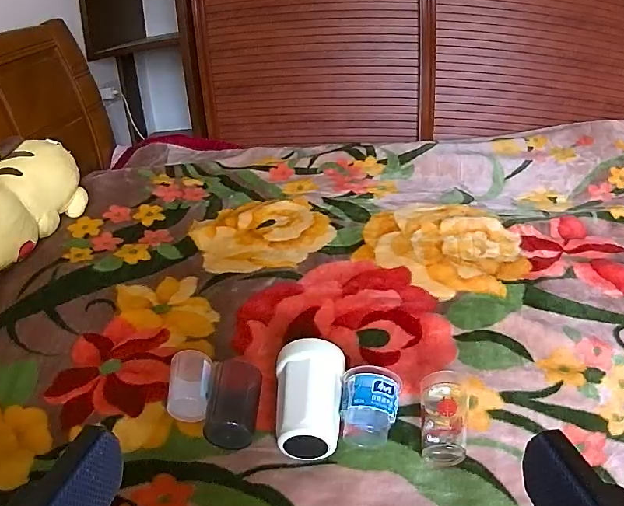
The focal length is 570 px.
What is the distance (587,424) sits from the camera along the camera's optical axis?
0.559 metres

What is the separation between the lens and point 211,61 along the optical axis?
4.351 feet

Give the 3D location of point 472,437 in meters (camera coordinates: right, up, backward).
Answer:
(0.196, -0.222, -0.569)

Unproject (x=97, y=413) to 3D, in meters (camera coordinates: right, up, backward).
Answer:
(-0.291, -0.210, -0.616)

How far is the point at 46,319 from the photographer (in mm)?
725

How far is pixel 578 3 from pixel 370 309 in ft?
3.683

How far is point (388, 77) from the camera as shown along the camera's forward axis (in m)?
1.319

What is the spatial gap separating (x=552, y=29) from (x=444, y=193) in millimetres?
624

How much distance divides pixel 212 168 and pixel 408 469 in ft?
3.028

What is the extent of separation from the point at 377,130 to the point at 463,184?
31.4cm

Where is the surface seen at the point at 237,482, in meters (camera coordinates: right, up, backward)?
(-0.087, -0.260, -0.534)

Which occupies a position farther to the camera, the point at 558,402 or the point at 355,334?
the point at 355,334

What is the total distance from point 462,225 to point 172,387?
2.100 feet

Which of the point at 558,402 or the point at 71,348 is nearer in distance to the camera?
the point at 558,402

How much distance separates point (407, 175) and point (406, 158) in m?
0.088

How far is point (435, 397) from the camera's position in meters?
0.614

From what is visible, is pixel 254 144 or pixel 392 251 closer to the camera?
pixel 392 251

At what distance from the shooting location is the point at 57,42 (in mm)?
1106

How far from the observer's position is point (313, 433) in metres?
0.543

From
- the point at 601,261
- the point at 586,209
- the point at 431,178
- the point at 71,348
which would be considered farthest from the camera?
the point at 431,178

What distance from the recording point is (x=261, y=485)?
0.530 m

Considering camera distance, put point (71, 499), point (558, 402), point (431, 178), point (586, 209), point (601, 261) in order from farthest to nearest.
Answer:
1. point (431, 178)
2. point (586, 209)
3. point (601, 261)
4. point (558, 402)
5. point (71, 499)

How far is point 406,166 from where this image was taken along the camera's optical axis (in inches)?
49.67
